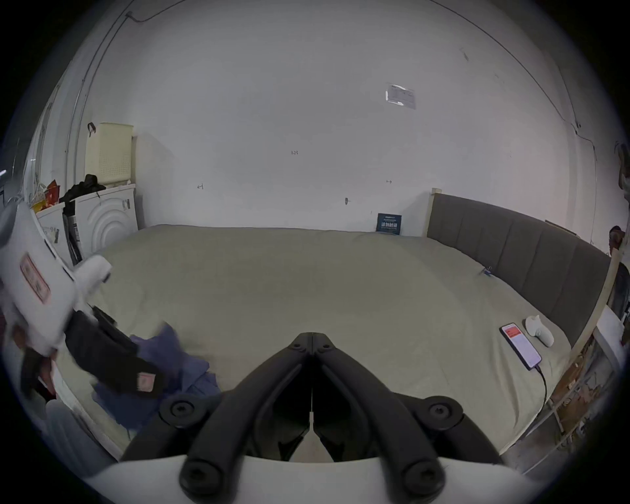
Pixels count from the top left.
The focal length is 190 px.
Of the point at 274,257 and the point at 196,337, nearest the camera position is the point at 196,337.
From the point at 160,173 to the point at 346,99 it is 139.7 centimeters.
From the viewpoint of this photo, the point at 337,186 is 110.5 centimeters away.
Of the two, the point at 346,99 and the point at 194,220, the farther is the point at 194,220.
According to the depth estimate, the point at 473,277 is 53.1 centimeters from the camera.
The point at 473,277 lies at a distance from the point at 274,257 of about 76.7 centimeters.
